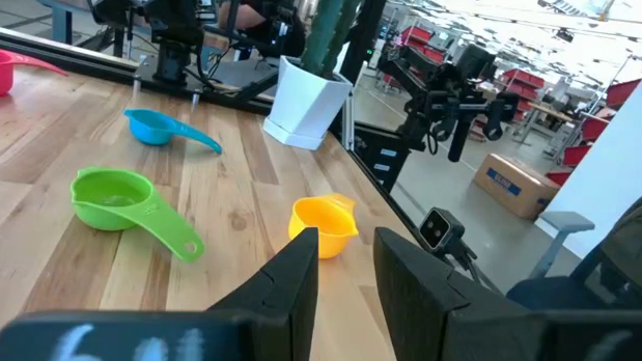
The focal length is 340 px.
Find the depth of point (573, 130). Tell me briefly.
Close to 416.9 cm.
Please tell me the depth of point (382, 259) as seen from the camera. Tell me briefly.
9.6 cm from the camera.
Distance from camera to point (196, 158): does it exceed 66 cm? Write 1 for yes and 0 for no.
0
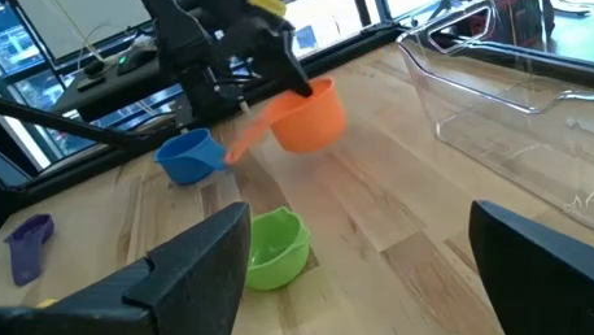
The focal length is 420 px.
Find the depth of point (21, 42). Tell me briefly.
Close to 309.5 cm.
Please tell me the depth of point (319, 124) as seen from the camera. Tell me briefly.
44.2 cm from the camera.
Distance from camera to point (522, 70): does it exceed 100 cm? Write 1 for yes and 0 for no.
0
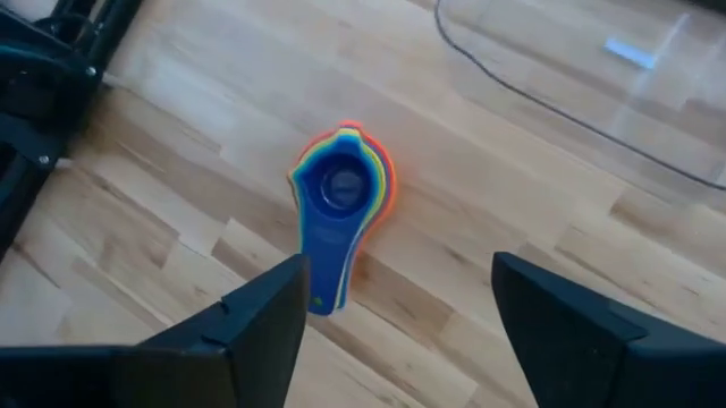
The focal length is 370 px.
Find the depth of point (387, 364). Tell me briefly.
Close to 33.4 cm.
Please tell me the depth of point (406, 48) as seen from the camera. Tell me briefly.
34.4 cm from the camera.
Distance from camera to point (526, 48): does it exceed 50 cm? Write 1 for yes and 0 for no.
0
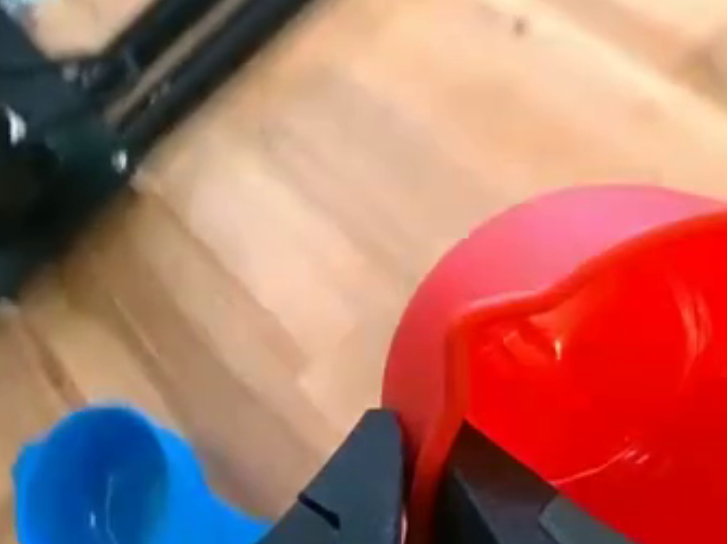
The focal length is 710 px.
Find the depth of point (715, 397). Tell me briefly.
Close to 13.4 cm.
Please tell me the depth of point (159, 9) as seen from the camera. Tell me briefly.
43.8 cm from the camera.
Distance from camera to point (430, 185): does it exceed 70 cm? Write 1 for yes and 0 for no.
0
